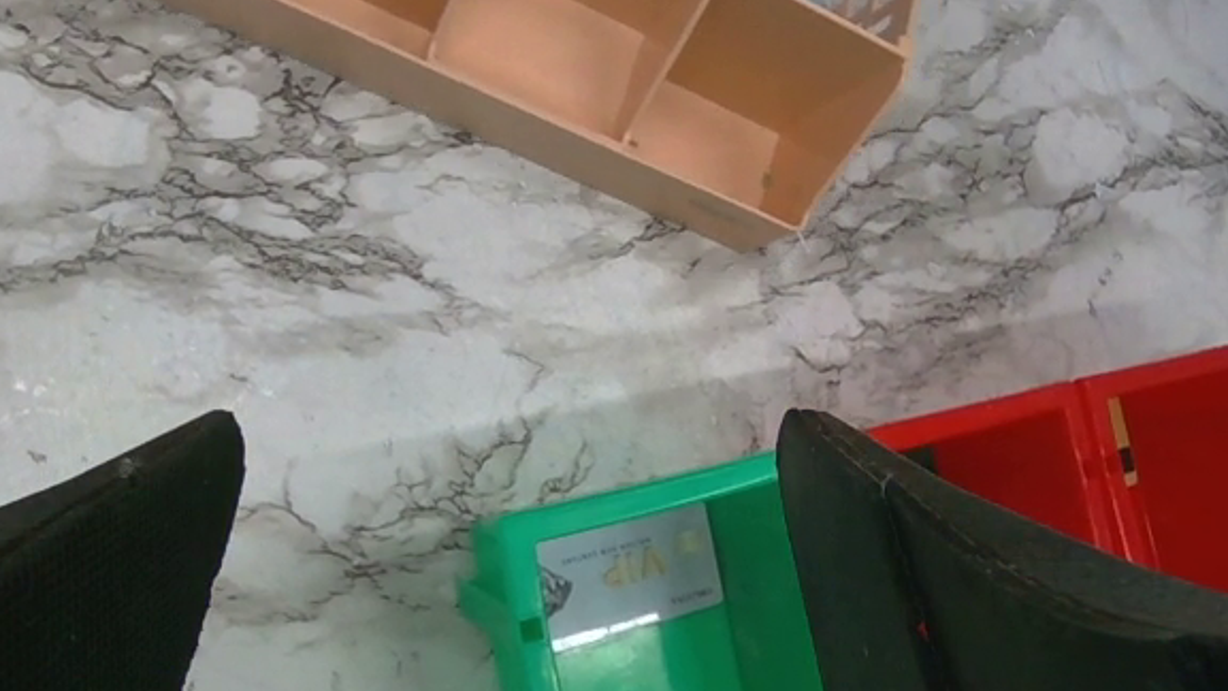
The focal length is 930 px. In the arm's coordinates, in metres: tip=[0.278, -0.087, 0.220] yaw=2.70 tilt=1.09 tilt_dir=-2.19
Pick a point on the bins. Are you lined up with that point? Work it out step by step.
Bins: at (640, 645)
Going straight down, the gripper lands at: (346, 462)
Gap right in the image ≈ 0.119 m
Gap up in the image ≈ -0.071 m
Image right, in the arm's axes = (cos(yaw), sin(yaw)) = (cos(2.70), sin(2.70)) = (-0.904, 0.427)
Image up, in the arm's axes = (-sin(yaw), cos(yaw)) = (-0.427, -0.904)
Move = gap right · image right + gap up · image up = 0.119 · (-0.904, 0.427) + (-0.071) · (-0.427, -0.904) = (-0.077, 0.115) m
Goal = tip + move = (0.278, -0.087) + (-0.077, 0.115) = (0.201, 0.028) m
Distance to move = √((-0.077)² + 0.115²) = 0.138 m
Lined up (within 0.02 m)? 0.138 ≥ 0.02, so no
